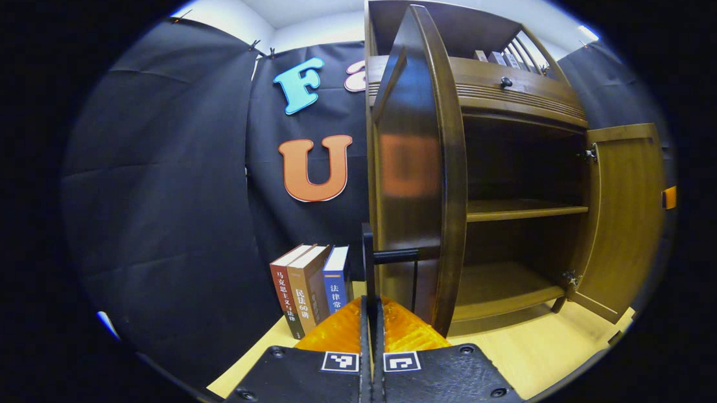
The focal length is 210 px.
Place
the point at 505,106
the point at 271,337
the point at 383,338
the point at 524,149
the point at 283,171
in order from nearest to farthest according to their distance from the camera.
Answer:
the point at 383,338 → the point at 505,106 → the point at 271,337 → the point at 524,149 → the point at 283,171

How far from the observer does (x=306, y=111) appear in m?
0.805

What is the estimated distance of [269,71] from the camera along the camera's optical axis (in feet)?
2.608

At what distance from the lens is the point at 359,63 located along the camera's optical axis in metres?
0.760

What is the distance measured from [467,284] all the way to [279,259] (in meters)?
0.527

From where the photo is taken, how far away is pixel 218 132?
626mm

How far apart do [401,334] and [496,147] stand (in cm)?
73.1

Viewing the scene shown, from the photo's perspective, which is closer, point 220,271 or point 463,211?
point 463,211

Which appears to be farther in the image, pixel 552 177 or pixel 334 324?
pixel 552 177

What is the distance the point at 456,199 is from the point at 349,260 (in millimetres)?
389

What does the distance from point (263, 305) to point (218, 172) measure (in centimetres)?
65.6

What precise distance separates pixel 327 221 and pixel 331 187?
157 millimetres

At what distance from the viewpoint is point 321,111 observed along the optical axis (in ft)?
2.623

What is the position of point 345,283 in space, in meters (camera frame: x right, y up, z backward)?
(-0.028, -0.178, -0.370)

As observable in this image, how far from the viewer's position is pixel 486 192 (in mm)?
600

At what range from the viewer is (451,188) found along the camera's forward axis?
10.9 cm

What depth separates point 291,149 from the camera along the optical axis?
32.18 inches

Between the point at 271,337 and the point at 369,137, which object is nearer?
the point at 369,137

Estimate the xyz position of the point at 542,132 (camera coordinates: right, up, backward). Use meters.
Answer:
(0.430, 0.194, -0.318)

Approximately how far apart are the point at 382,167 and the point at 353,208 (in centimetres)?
50.9

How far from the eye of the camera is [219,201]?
642mm

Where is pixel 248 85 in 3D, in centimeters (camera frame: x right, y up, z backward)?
(-52.8, 61.4, -72.8)

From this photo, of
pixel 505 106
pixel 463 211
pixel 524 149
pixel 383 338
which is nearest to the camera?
pixel 383 338
